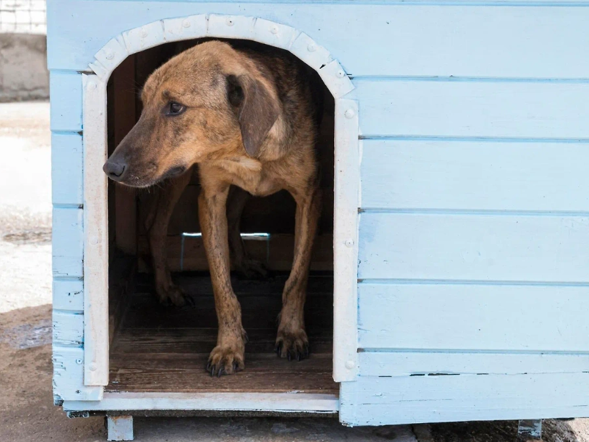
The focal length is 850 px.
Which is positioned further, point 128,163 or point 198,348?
point 198,348

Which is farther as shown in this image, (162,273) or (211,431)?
(162,273)

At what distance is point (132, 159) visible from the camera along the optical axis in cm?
287

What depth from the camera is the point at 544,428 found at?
3400 mm

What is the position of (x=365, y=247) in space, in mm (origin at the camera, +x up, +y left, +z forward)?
(-91, -243, 2919)

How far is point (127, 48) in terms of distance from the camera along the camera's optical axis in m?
2.78

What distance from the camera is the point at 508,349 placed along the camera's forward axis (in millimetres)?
3016

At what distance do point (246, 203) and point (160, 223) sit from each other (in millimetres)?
708

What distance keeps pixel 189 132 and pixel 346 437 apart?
1271mm

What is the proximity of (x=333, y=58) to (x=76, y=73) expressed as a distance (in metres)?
0.85

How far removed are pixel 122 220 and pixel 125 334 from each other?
1.00 metres

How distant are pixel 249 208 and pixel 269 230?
0.17 metres

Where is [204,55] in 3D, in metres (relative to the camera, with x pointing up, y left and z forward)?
(0.60, 0.33, 3.09)

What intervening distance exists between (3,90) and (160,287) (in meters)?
8.14

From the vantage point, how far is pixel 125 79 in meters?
4.32

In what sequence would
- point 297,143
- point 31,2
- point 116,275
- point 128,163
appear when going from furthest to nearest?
point 31,2, point 116,275, point 297,143, point 128,163

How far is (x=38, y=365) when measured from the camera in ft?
12.9

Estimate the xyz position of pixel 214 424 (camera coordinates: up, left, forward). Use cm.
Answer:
(-78, 31, 325)

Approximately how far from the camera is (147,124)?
9.74 ft

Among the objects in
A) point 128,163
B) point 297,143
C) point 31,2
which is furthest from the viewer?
point 31,2

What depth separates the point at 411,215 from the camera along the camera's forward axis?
9.55 feet

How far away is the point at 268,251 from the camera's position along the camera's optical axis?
4816 mm

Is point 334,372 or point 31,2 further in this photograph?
point 31,2
